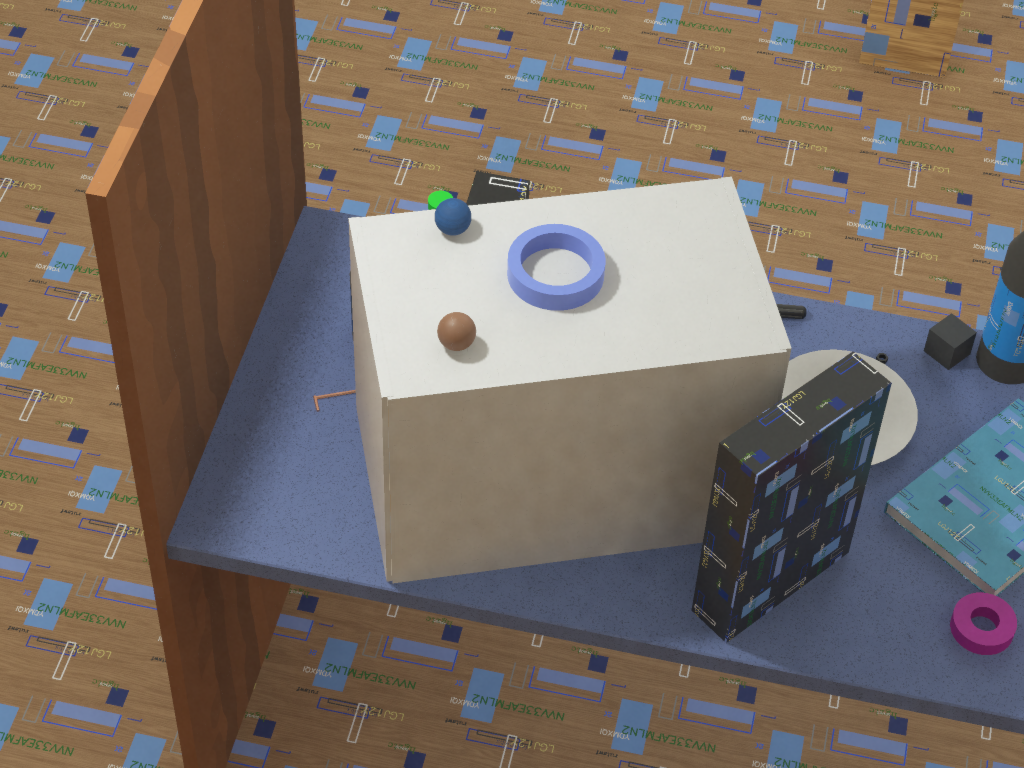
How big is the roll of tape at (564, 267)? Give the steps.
Actual span ≈ 10.1 cm
Opposite edges: (507, 267), (604, 267)
Span in pixels = 604 − 507 = 97 px
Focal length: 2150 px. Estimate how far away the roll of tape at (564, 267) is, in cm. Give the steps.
Distance from the camera = focal length × actual span ÷ span in pixels = 2150 × 10.1 ÷ 97 = 223.9 cm
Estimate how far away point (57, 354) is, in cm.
340.8
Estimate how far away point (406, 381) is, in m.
2.167
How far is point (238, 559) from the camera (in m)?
2.413
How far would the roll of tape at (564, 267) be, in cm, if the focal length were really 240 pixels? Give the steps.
Distance from the camera = focal length × actual span ÷ span in pixels = 240 × 10.1 ÷ 97 = 25.0 cm
